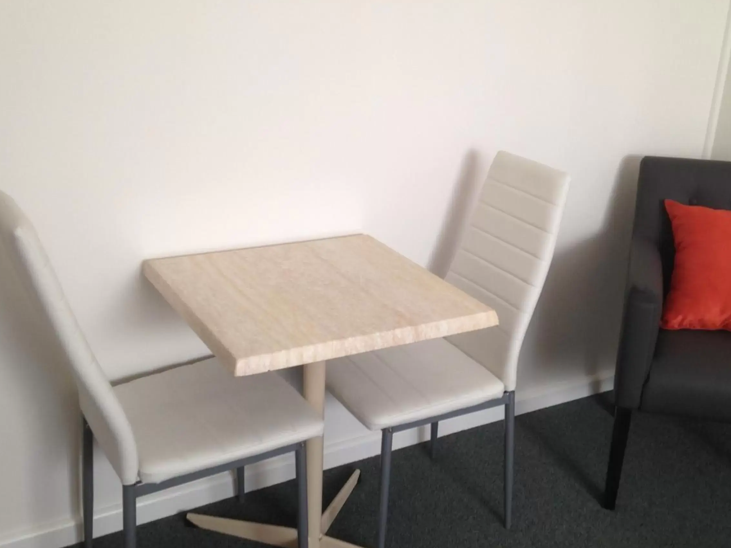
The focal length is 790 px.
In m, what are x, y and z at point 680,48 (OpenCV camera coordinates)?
(1.05, -0.75, 2.56)

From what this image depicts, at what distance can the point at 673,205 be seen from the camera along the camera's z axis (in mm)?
2427

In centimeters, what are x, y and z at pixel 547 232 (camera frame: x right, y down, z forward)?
(45, -10, 193)

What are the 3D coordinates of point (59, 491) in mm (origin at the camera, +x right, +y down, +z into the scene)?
(-774, 552, 2046)

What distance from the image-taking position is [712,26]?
8.51 feet

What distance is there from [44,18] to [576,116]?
1.53 meters

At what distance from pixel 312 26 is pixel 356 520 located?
51.8 inches

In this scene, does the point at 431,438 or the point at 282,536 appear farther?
the point at 431,438

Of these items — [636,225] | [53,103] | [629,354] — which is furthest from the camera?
[636,225]

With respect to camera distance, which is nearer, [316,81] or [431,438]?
[316,81]

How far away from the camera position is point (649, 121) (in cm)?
259

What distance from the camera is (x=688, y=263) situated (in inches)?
91.5

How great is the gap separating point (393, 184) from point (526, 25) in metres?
0.60

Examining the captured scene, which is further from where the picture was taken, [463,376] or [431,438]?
[431,438]

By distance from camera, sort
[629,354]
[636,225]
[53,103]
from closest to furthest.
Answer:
[53,103] → [629,354] → [636,225]

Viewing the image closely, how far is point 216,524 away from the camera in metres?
2.10

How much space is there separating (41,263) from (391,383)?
895mm

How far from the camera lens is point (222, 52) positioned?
1.86m

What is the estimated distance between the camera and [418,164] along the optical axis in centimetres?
222

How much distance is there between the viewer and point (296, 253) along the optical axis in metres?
2.00

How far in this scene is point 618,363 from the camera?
6.98ft

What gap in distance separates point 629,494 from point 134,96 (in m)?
1.75

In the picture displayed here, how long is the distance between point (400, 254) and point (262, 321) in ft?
1.84
